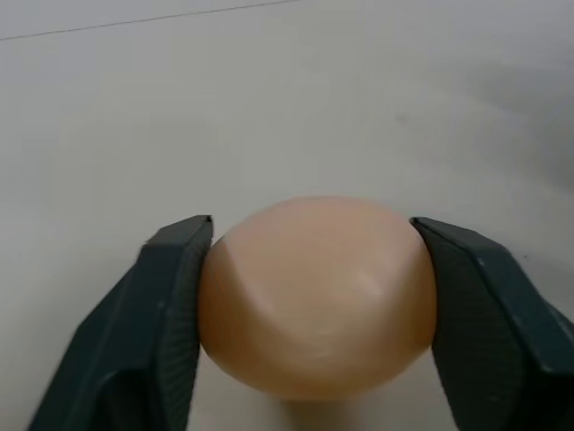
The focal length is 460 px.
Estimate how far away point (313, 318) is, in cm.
7.6
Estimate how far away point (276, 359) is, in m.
0.08
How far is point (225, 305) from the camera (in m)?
0.08
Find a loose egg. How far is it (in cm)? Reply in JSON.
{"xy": [315, 295], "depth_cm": 7.7}
